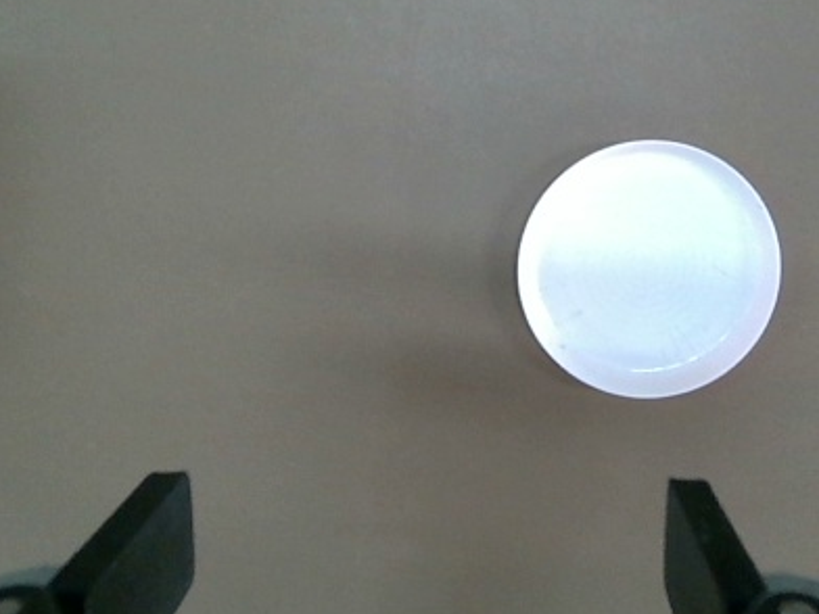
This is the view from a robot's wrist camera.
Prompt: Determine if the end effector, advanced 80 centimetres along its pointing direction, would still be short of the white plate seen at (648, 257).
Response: no

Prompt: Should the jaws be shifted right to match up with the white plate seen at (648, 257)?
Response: yes

